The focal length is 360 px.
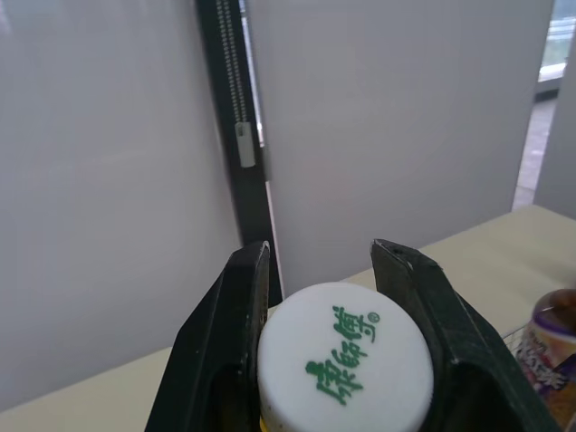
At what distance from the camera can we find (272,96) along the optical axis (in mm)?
625

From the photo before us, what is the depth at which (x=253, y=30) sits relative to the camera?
565 mm

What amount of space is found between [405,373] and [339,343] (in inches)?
0.49

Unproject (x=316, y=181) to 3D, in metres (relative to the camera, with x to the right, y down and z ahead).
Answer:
(0.059, -0.071, 0.735)

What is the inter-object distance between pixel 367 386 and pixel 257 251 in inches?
1.55

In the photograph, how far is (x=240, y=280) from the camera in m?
0.075

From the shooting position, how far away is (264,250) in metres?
0.091

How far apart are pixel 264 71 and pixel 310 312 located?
594 millimetres

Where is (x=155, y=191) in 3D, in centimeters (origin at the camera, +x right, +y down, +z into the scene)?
(-22.9, -4.2, 61.4)

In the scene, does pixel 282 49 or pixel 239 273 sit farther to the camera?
pixel 282 49

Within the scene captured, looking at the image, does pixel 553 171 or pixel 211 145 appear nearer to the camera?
pixel 211 145

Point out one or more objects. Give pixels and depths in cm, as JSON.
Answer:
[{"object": "white screw cap", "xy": [343, 365], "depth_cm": 6.2}]

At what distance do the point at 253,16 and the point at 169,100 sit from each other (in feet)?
0.608

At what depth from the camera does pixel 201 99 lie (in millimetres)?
582

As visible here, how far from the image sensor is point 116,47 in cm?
51.0

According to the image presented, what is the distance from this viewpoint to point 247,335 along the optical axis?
0.062 m

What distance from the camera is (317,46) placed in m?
0.619
